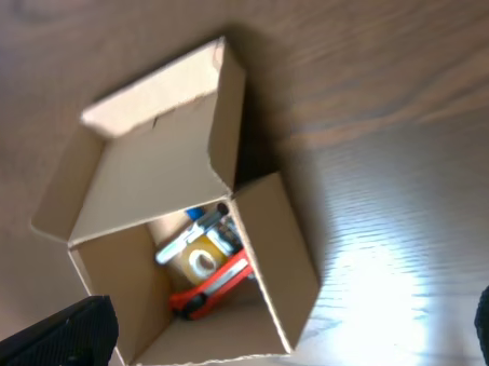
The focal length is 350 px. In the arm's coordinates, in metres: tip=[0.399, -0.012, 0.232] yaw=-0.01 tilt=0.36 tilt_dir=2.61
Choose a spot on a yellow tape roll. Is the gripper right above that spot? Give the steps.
Yellow tape roll: pixel (202, 258)
Where the gripper would land: (372, 168)
Gap right in the picture ≈ -0.182 m
Gap up in the picture ≈ -0.113 m
Picture right, in the arm's axes = (cos(yaw), sin(yaw)) = (cos(-0.01), sin(-0.01)) = (1.000, -0.010)
Picture up, in the arm's axes = (-sin(yaw), cos(yaw)) = (0.010, 1.000)
Move = gap right × picture right + gap up × picture up = -0.182 × (1.000, -0.010) + (-0.113) × (0.010, 1.000) = (-0.183, -0.111) m
New position = tip + move = (0.399, -0.012) + (-0.183, -0.111) = (0.216, -0.123) m
Length of the move = √((-0.183)² + (-0.111)²) = 0.214 m
Lined up (within 0.02 m)? 0.214 ≥ 0.02, so no
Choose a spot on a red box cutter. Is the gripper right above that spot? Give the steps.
Red box cutter: pixel (193, 302)
Where the gripper would land: (372, 168)
Gap right in the picture ≈ -0.182 m
Gap up in the picture ≈ -0.157 m
Picture right, in the arm's axes = (cos(yaw), sin(yaw)) = (cos(-0.01), sin(-0.01)) = (1.000, -0.010)
Picture up, in the arm's axes = (-sin(yaw), cos(yaw)) = (0.010, 1.000)
Move = gap right × picture right + gap up × picture up = -0.182 × (1.000, -0.010) + (-0.157) × (0.010, 1.000) = (-0.184, -0.155) m
New position = tip + move = (0.399, -0.012) + (-0.184, -0.155) = (0.215, -0.167) m
Length of the move = √((-0.184)² + (-0.155)²) = 0.241 m
Lined up (within 0.02 m)? 0.241 ≥ 0.02, so no
